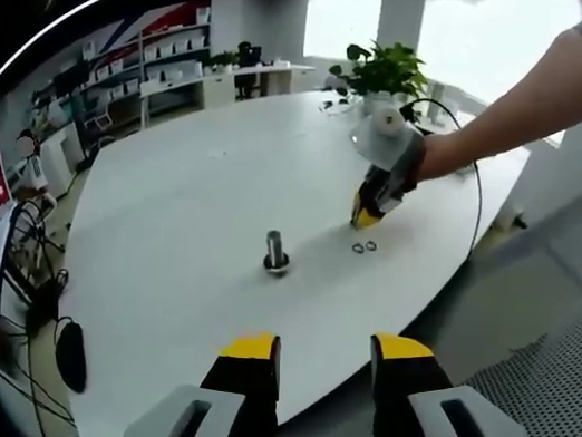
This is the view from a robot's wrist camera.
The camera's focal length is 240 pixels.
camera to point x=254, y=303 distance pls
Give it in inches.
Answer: Maybe 11.6 inches.
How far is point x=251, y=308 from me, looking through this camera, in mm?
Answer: Looks like 289 millimeters.
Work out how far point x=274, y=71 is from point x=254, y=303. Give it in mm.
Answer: Straight line: 3616 millimeters.
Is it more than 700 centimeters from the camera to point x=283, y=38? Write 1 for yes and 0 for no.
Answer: 0
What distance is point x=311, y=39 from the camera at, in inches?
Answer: Roughly 130.6 inches.
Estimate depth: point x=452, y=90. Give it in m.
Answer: Its depth is about 1.791 meters.
